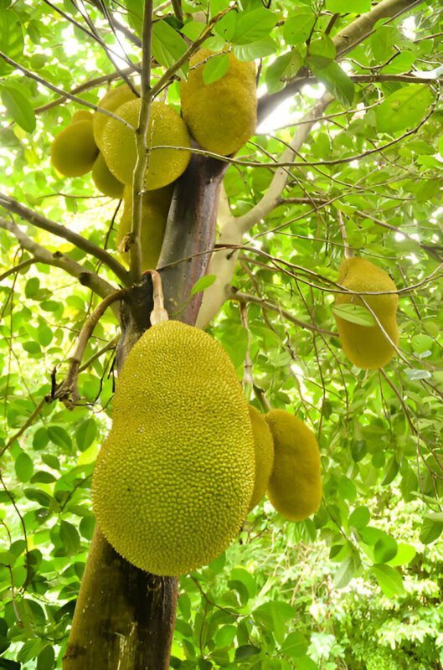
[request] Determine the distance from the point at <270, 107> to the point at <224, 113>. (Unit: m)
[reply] 0.31 m
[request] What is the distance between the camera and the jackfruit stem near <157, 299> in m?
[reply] 1.33 m
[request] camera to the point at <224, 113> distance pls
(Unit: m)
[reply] 1.49 m
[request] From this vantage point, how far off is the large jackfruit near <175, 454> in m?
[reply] 1.06 m
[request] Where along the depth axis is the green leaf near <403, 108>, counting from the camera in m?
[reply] 1.35 m
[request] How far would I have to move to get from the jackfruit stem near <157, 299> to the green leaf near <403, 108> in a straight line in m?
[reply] 0.59 m
